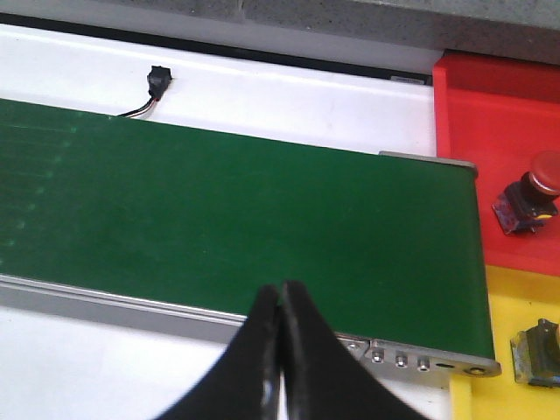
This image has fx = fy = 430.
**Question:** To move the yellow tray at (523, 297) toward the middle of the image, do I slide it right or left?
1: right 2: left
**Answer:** 2

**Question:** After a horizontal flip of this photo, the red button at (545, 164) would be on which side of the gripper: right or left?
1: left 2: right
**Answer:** 1

